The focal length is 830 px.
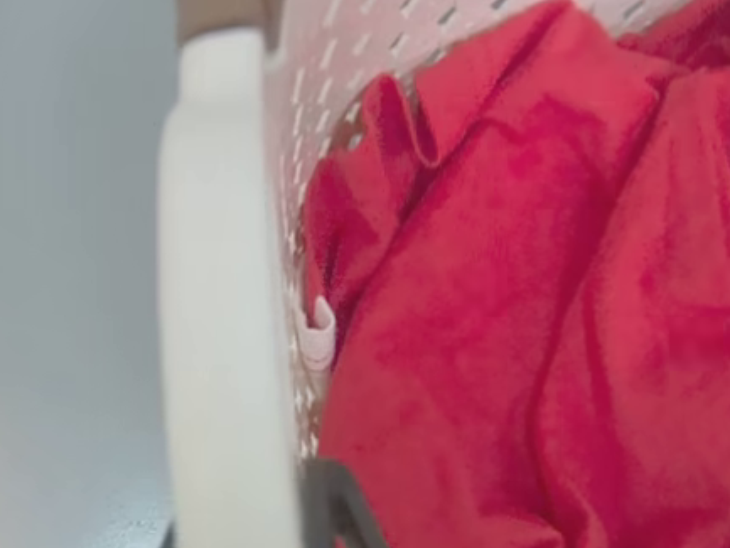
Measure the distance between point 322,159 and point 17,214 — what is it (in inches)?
3.50

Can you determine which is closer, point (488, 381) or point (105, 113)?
point (488, 381)

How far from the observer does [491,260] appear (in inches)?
7.48

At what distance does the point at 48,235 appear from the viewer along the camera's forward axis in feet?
0.708

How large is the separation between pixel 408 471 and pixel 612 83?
0.094 m

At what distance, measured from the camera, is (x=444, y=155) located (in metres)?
0.191

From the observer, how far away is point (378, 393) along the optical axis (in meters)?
0.183

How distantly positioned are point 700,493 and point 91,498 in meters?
0.149

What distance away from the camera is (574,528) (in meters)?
0.178

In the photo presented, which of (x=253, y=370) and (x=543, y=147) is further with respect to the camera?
(x=543, y=147)

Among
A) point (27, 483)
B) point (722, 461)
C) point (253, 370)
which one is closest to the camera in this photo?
point (253, 370)

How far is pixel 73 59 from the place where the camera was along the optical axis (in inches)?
8.65

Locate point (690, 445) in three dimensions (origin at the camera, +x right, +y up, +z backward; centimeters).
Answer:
(6.5, -3.5, -17.0)

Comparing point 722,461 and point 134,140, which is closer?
point 722,461

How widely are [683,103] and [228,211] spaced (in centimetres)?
14.3

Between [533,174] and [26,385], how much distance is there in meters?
0.140

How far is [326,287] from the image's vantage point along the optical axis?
0.618 feet

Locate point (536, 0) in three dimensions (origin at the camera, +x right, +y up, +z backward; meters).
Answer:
(0.036, 0.058, -0.187)

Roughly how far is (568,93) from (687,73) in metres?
0.028

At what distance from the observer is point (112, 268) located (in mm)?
218

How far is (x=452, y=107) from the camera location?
0.189 meters

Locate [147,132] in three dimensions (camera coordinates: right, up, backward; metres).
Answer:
(-0.059, 0.038, -0.221)

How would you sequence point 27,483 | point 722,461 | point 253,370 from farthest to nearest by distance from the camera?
point 27,483, point 722,461, point 253,370
